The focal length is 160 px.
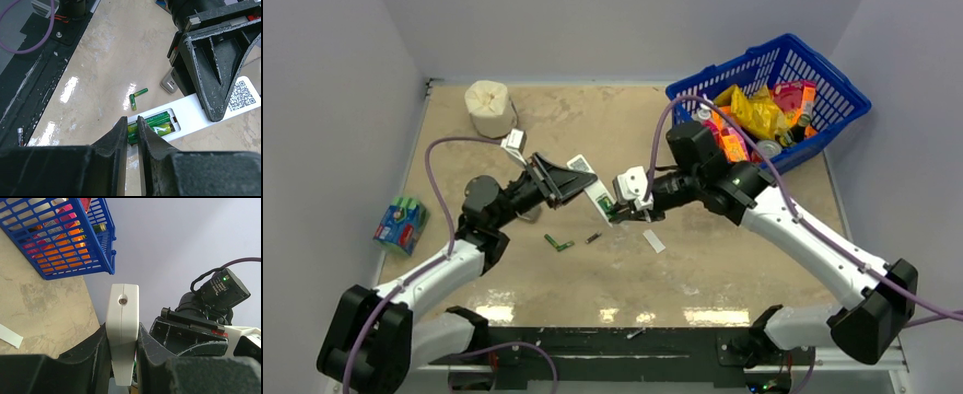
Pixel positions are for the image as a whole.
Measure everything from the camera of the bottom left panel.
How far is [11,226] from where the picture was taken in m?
0.353

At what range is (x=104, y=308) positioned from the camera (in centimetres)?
81.5

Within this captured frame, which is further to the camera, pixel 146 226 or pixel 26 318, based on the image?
pixel 146 226

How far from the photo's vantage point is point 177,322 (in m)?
0.234

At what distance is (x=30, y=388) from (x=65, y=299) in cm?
55.9

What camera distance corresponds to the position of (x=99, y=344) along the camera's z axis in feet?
0.286

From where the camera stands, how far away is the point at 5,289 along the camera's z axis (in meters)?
0.332

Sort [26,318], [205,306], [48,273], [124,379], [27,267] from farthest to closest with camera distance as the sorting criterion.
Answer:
1. [48,273]
2. [27,267]
3. [26,318]
4. [205,306]
5. [124,379]

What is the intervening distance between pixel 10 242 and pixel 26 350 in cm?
25.4

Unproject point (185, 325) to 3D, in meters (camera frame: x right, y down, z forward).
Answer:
(0.073, 0.039, 0.221)

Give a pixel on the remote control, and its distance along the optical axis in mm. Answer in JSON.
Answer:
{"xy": [122, 304], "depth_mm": 101}

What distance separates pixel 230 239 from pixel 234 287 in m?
0.577

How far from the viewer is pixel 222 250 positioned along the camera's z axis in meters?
0.703

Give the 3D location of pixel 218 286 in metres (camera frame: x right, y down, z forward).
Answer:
(0.138, -0.018, 0.255)

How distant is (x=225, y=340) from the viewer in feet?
0.636

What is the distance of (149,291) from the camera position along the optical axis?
2.544 feet

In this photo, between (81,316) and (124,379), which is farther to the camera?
(81,316)

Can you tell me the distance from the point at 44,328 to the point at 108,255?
10.91 inches
